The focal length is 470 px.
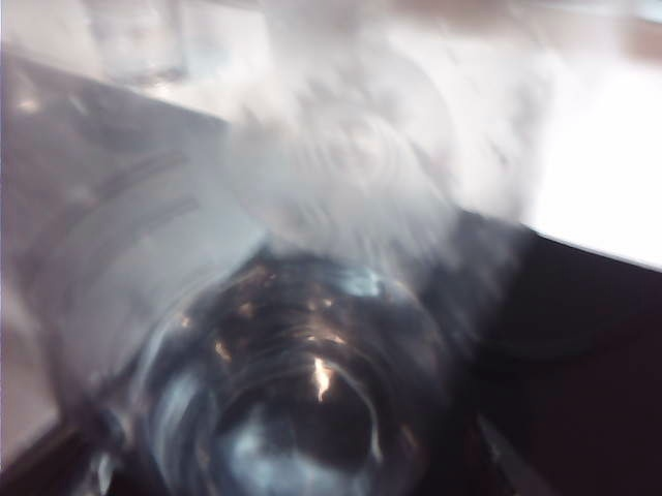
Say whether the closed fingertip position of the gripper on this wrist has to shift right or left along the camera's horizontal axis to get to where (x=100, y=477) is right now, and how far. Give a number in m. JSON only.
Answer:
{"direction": "left", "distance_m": 0.035}

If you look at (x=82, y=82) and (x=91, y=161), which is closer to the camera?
(x=91, y=161)

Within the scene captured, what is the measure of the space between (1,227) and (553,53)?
0.381 meters

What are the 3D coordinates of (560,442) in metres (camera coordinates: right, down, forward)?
(0.064, 0.056, 0.135)

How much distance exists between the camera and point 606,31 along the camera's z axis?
401mm

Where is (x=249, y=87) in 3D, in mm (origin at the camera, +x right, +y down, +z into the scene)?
(-64, -116, 344)

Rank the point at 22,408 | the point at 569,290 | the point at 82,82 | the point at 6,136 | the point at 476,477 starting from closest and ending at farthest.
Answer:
1. the point at 476,477
2. the point at 22,408
3. the point at 569,290
4. the point at 6,136
5. the point at 82,82

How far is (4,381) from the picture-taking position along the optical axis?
0.138 metres

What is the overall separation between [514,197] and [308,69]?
8.11 inches

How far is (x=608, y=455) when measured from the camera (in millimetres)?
132

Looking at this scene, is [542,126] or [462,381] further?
[542,126]

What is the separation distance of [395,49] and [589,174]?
0.210m

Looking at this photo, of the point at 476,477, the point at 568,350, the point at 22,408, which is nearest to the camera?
the point at 476,477

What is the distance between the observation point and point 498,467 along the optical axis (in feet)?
0.268

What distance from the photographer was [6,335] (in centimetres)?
15.4

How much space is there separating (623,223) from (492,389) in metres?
0.116

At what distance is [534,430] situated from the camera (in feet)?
0.453

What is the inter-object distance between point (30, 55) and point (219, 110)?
0.226m

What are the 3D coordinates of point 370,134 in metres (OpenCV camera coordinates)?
(0.020, -0.067, 0.283)

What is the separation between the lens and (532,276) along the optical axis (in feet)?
0.605

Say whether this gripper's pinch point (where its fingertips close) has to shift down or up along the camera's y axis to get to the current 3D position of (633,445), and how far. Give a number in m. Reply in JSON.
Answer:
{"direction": "down", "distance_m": 0.019}

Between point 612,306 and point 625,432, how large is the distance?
51 millimetres

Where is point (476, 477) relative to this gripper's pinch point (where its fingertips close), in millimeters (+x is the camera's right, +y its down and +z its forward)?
(36, 8, -4)

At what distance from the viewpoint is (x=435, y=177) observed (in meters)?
0.247

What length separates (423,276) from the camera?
185 millimetres

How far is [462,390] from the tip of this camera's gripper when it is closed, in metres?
0.072
